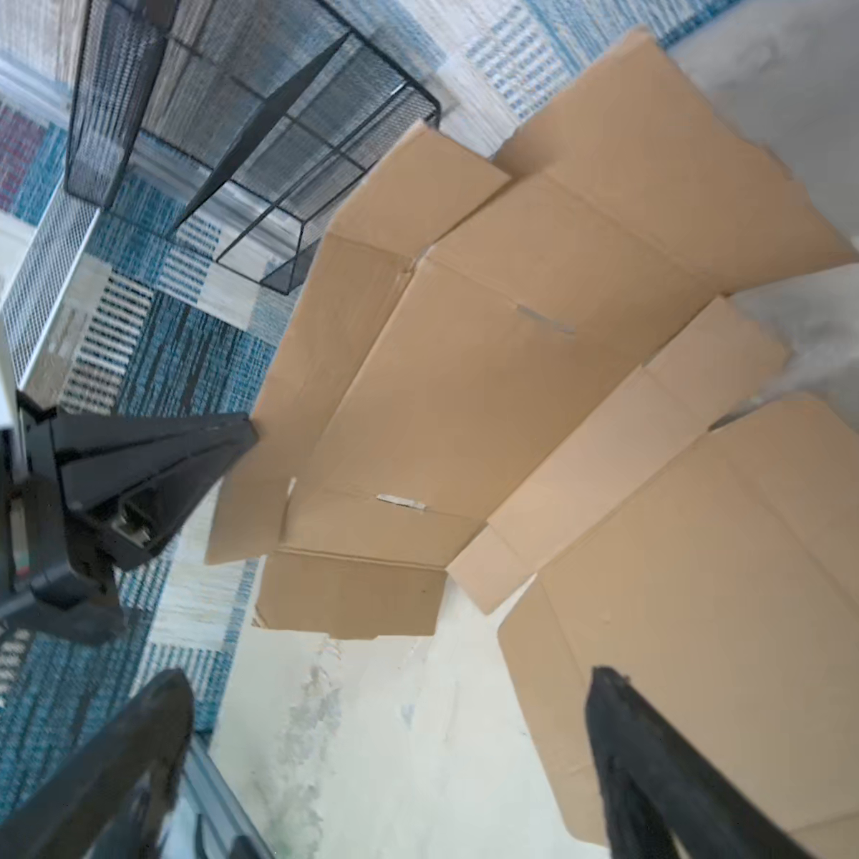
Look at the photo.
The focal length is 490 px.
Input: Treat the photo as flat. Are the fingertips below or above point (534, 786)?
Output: The fingertips appear above point (534, 786) in the photo.
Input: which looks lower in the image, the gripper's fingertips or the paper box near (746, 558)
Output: In the image, the gripper's fingertips appear lower than the paper box near (746, 558).
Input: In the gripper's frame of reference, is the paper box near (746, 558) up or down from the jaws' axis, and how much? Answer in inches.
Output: Move 3.3 inches down.
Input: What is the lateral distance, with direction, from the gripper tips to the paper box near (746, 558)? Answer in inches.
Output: About 7.5 inches right, I think.
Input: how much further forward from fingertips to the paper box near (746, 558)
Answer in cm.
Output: 13.2 centimetres ahead.
